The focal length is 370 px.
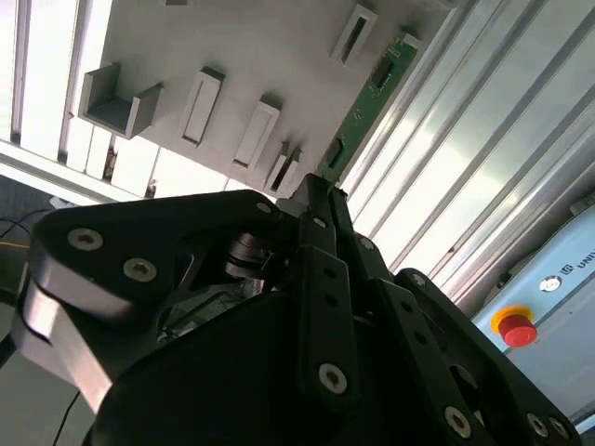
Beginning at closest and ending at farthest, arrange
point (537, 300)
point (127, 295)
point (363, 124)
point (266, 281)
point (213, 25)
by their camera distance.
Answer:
point (127, 295) → point (266, 281) → point (363, 124) → point (213, 25) → point (537, 300)

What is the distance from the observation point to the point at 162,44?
26.2cm

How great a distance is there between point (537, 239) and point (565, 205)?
1.49 inches

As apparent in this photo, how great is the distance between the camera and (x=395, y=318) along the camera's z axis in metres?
0.090

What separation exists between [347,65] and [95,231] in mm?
230

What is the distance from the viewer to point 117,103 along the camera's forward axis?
0.282 m

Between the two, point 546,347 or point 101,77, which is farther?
point 546,347

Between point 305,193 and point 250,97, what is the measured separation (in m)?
0.154

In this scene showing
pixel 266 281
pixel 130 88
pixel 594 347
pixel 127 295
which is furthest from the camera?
pixel 594 347

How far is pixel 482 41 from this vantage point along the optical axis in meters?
0.258

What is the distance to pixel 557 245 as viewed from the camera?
0.981 ft

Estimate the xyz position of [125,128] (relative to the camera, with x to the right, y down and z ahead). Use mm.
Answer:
(-122, -65, 262)

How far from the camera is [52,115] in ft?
0.986

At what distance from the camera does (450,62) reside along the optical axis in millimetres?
266

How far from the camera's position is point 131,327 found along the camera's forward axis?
2.80 inches

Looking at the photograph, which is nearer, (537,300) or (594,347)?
(537,300)

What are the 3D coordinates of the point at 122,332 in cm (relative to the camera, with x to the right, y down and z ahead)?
(-3.4, 2.2, 7.1)

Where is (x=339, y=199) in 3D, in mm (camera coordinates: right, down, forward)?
(19, -9, 161)

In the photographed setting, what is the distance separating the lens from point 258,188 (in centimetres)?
31.8

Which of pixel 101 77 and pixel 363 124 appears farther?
pixel 101 77

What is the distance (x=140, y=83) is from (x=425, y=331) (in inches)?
10.74

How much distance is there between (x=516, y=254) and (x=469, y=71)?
7.20 inches

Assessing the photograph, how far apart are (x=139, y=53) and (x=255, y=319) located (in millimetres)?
257
